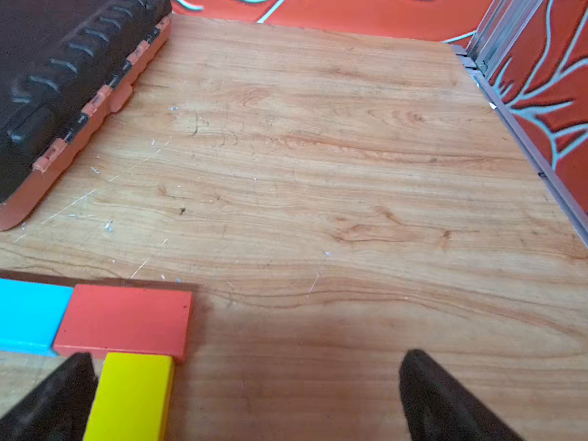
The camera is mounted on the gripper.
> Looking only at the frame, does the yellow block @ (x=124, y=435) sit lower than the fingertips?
Yes.
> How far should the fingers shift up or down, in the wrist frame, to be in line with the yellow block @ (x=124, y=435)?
A correction of 6 cm down.
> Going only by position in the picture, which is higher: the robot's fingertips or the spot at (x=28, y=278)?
In the picture, the spot at (x=28, y=278) appears higher than the robot's fingertips.
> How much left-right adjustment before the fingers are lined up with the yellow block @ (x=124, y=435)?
It's 5 cm left.
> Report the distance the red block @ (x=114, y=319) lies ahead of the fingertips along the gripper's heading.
About 5 cm along the axis.
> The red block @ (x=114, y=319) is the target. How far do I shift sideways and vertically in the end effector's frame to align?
It's 7 cm left and 4 cm down.
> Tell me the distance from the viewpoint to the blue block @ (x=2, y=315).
Somewhere near 16 cm.
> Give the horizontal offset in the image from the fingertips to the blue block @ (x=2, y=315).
I'd say 12 cm left.
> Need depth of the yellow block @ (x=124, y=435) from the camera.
13 cm, roughly.
